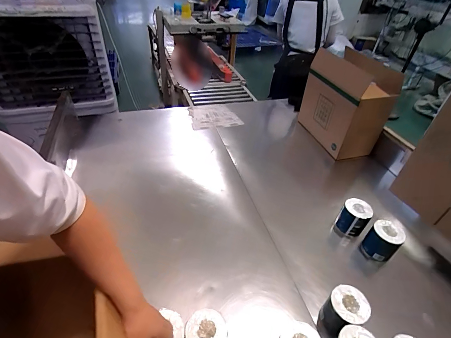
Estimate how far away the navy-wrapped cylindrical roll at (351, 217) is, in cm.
93.1
